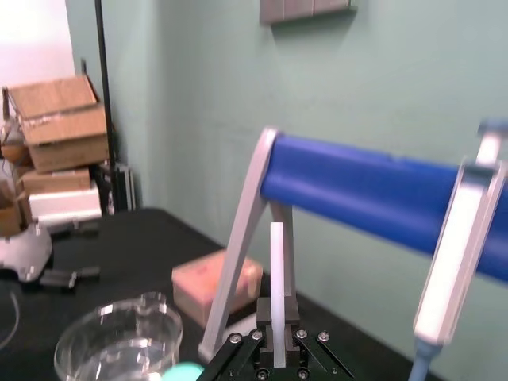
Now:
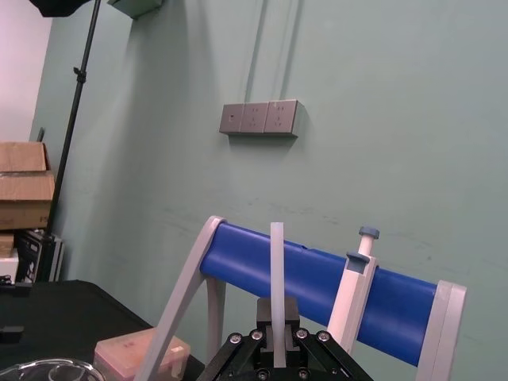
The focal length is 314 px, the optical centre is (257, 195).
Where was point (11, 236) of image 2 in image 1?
[86, 170]
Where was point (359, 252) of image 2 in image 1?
[481, 161]
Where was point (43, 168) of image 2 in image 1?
[93, 101]
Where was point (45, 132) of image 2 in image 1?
[86, 62]
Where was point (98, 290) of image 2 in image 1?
[167, 215]
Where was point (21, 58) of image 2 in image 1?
out of view
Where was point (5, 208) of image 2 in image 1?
[73, 145]
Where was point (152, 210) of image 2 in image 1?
[203, 128]
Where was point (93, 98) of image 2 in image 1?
[119, 14]
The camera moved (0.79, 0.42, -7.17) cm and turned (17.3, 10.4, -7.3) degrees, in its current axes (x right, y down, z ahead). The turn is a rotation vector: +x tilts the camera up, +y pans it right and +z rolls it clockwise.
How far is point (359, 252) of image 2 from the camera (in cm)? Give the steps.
Same point in image 1: (481, 161)
Lens distortion: small
Corrected for the turn = (481, 161) rotated by (-17.3, -10.4, 7.3) degrees = (405, 279)
Disparity in x = 405 - 359 = 46 px
Pixels from centre = 405 - 257 = 148 px
Depth = (focal length * move right - pixels from centre * move ahead) / disparity = (314 * 0.79 - 148 * (-7.17)) / 46 = (248.06 - (-1061.16)) / 46 = 1309.22 / 46 = 28.5 cm
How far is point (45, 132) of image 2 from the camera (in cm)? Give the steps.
Same point in image 1: (86, 62)
Lens distortion: small
Corrected for the turn = (86, 62) rotated by (-17.3, -10.4, 7.3) degrees = (38, 131)
Disparity in x = 38 - 45 = -7 px, too small to triangulate
Depth by eye ≈ 208.4 cm
